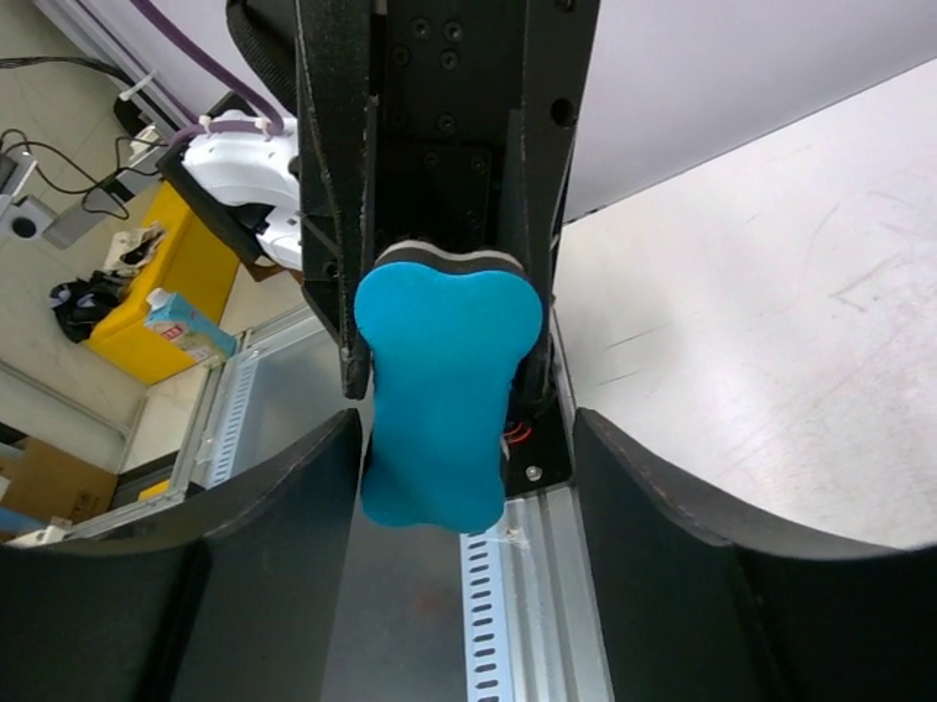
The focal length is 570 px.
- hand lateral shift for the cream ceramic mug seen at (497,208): cream ceramic mug not visible
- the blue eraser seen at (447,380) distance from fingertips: 2.8 centimeters
